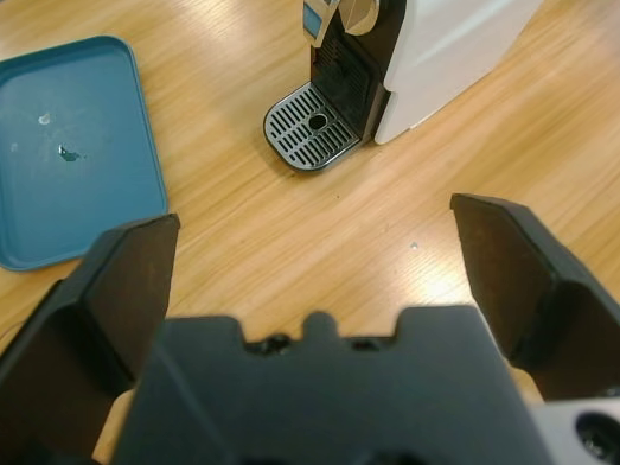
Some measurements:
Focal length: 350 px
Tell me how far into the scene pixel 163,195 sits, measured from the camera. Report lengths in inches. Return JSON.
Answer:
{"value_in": 14.0}
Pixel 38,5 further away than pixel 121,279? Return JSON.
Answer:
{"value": true}
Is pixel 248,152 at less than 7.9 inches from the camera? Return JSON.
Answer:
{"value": false}
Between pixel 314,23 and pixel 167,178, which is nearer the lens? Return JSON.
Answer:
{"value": "pixel 314,23"}
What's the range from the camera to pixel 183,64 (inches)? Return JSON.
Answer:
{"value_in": 15.7}
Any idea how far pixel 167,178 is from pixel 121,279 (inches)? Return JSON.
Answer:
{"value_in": 12.0}
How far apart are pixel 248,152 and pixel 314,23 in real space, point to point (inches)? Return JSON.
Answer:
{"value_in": 6.6}
